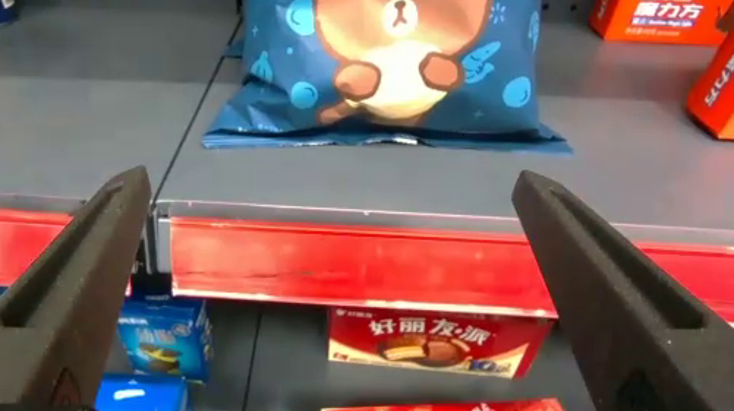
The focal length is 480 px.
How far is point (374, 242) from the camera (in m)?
0.230
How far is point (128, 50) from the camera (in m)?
0.397
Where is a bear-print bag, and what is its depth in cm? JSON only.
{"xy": [393, 18], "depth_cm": 23.6}
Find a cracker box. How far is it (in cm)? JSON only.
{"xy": [473, 344], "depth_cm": 55.9}
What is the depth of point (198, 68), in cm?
37.0
